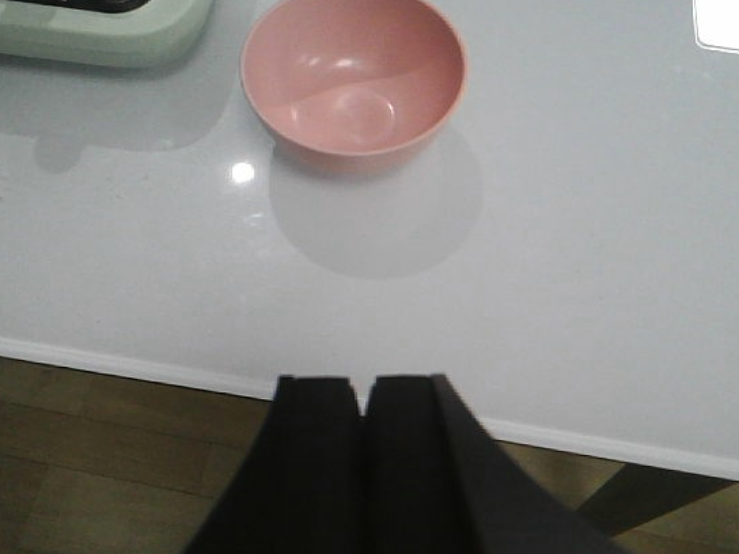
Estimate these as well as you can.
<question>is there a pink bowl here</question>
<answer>Yes.</answer>
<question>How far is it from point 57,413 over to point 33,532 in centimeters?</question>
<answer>About 18.5 centimeters.</answer>
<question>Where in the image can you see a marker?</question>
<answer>Not in the image.</answer>
